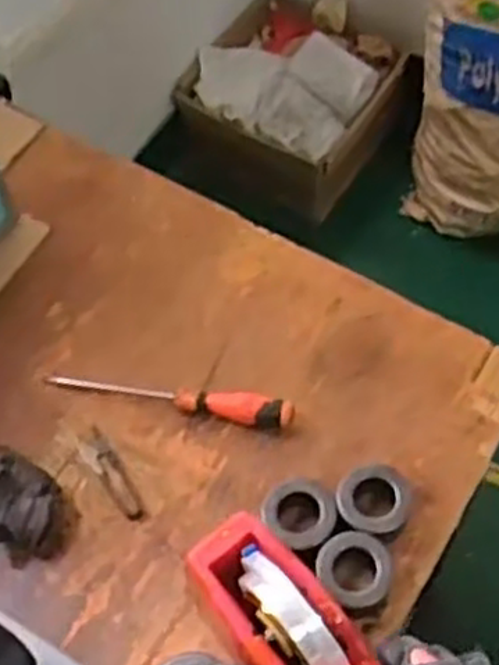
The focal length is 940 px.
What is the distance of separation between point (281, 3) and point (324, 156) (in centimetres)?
37.9

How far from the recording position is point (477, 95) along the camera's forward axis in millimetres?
1423

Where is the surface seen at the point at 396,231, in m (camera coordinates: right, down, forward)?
(0.266, -0.183, 1.695)

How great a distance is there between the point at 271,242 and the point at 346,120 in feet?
2.478

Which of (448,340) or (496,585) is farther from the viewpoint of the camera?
(496,585)

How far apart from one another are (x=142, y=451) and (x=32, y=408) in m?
0.108

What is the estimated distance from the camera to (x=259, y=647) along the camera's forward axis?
65.9 centimetres

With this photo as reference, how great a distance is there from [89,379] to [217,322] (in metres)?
0.128

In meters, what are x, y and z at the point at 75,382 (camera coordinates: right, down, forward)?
(-0.156, 0.046, 0.867)

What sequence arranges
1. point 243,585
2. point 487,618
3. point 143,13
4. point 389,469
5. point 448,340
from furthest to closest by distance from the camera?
point 143,13 → point 487,618 → point 448,340 → point 389,469 → point 243,585

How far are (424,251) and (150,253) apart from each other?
0.838 meters

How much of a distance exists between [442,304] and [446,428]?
0.825 meters

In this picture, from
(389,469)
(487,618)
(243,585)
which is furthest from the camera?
(487,618)

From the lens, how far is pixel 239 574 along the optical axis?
2.253ft

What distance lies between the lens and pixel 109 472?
0.815 m

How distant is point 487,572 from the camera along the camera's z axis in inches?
55.20

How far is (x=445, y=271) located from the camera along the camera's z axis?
164.1 centimetres

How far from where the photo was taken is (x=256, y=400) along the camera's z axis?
2.660ft

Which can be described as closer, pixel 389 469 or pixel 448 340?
pixel 389 469

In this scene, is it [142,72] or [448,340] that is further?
[142,72]

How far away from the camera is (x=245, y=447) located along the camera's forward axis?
0.823 meters

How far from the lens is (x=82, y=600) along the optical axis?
764mm

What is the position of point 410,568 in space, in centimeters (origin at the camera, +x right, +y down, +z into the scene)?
(13.2, 19.4, 76.0)
